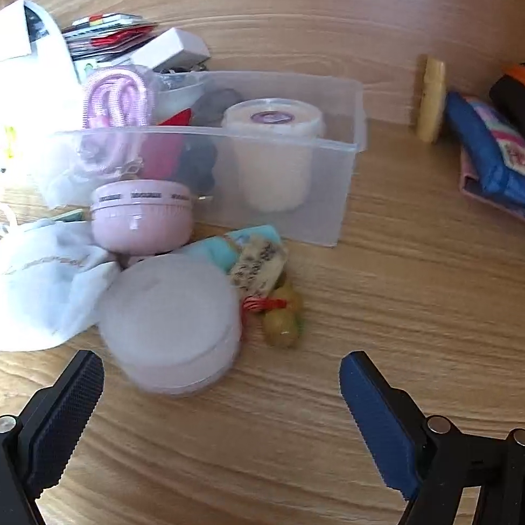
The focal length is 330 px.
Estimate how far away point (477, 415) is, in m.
0.115
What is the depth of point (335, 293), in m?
0.183
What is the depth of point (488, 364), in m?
0.132
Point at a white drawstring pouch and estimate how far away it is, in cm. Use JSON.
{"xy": [36, 281], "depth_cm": 15.5}
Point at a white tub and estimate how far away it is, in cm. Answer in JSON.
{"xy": [273, 125], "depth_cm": 19.2}
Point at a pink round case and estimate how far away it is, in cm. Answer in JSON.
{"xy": [141, 217], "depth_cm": 17.3}
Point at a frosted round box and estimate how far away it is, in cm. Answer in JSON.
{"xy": [170, 319], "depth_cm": 14.3}
